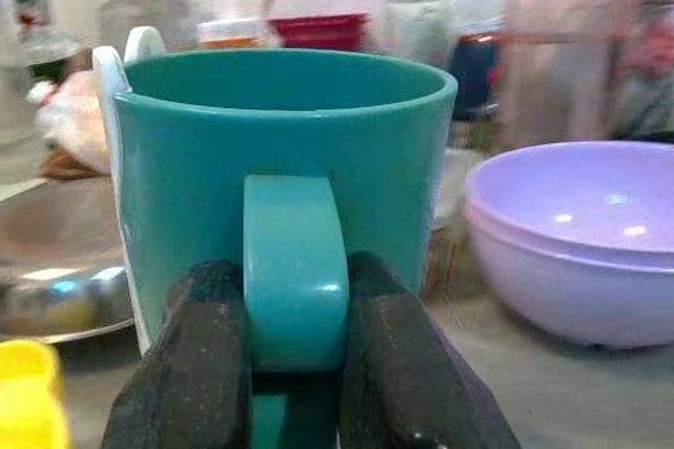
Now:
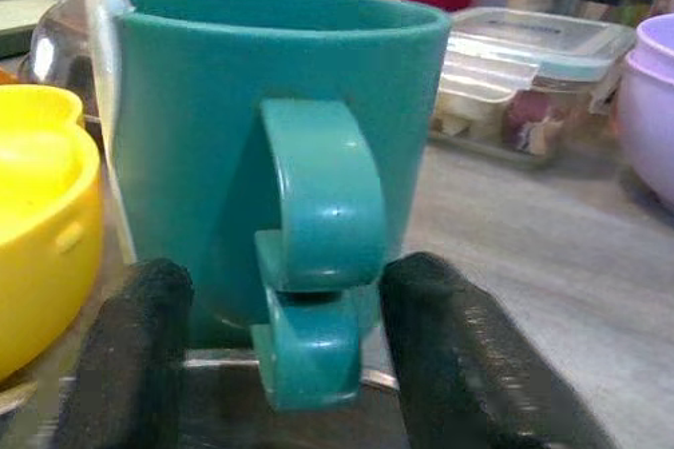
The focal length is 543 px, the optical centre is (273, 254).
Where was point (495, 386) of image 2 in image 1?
on the gripper
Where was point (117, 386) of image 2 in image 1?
on the gripper
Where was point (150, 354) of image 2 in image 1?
on the gripper
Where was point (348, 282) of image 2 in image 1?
on the gripper
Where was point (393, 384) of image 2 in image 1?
on the gripper
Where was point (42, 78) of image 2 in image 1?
out of view
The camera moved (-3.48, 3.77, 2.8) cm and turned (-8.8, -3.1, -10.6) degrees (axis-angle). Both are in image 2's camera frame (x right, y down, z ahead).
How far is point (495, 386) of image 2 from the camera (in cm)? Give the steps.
Same point in image 1: it moves with the camera, so can't triangulate
Depth by eye ≈ 6.1 cm
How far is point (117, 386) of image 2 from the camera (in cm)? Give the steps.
Same point in image 1: it moves with the camera, so can't triangulate
Depth by eye ≈ 6.1 cm
